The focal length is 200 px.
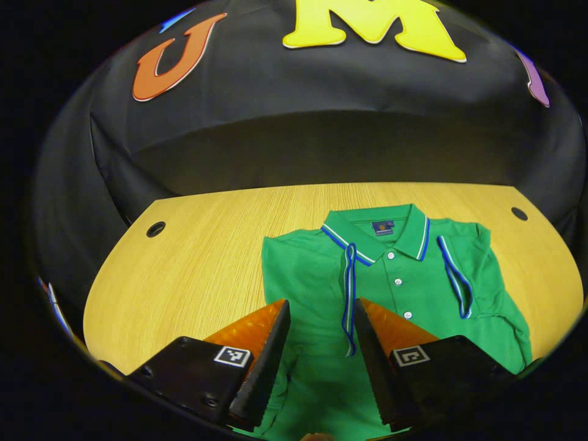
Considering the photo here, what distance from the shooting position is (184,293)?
0.22 meters

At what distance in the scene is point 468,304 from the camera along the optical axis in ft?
0.42

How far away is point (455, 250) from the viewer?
188mm

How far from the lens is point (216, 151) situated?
36.6cm

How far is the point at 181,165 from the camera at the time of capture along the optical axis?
397 mm

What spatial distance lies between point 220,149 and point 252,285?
0.30 metres

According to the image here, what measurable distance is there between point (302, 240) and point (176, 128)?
1.266 ft

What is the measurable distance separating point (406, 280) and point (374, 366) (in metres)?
0.15

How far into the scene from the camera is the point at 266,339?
91 mm

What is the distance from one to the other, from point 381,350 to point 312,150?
34.9cm

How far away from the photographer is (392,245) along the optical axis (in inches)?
9.07

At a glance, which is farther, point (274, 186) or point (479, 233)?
point (274, 186)

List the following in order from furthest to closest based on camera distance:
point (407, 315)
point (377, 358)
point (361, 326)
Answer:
1. point (407, 315)
2. point (361, 326)
3. point (377, 358)

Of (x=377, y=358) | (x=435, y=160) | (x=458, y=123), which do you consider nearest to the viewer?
(x=377, y=358)

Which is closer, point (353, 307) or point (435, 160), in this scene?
point (353, 307)

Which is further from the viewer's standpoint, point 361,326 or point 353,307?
point 353,307

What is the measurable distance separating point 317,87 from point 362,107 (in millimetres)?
84

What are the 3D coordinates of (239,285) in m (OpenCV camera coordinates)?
(-0.069, 0.088, 0.222)

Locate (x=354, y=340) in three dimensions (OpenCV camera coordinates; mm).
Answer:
(50, 124, 140)

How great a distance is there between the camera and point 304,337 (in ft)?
0.51

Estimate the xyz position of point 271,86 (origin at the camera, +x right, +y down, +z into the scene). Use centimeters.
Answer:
(-5.2, -25.9, 26.1)

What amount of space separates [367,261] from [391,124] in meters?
0.26

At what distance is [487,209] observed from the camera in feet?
0.76
